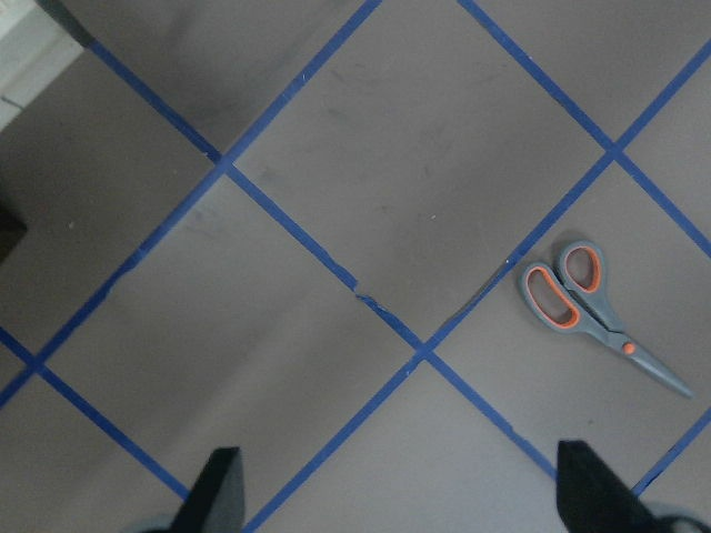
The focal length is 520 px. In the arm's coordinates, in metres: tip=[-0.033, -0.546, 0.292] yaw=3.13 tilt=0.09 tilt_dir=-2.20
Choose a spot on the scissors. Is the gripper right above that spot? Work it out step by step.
Scissors: pixel (591, 315)
Going straight down, the gripper lands at: (357, 324)
Error right in the image ≈ 0.208 m
Error up in the image ≈ 0.003 m
Image right, in the arm's axes = (cos(yaw), sin(yaw)) = (cos(3.13), sin(3.13)) = (-1.000, 0.012)
Image up, in the arm's axes = (-sin(yaw), cos(yaw)) = (-0.012, -1.000)
Move = error right · image right + error up · image up = 0.208 · (-1.000, 0.012) + 0.003 · (-0.012, -1.000) = (-0.208, -0.001) m
New position = tip + move = (-0.033, -0.546) + (-0.208, -0.001) = (-0.241, -0.547) m
Length of the move = √((-0.208)² + (-0.001)²) = 0.208 m
Lined up (within 0.02 m)? 0.208 ≥ 0.02, so no
